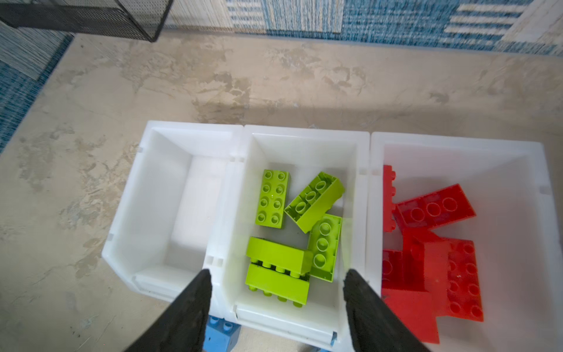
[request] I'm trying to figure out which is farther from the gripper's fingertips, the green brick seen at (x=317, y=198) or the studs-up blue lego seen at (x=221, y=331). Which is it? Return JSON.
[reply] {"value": "studs-up blue lego"}
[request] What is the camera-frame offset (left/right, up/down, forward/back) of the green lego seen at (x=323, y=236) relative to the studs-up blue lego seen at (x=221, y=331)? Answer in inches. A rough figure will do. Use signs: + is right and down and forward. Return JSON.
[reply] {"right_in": 4, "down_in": -3, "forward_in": 1}
